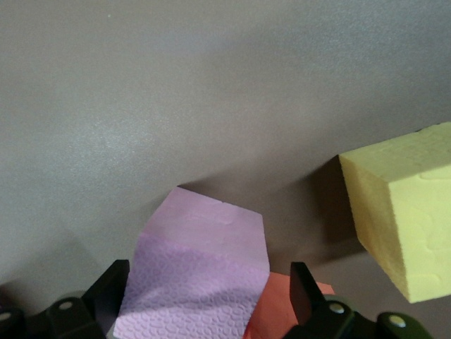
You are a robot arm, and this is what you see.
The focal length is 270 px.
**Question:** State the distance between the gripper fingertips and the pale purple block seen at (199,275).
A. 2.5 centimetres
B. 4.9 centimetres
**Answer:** B.

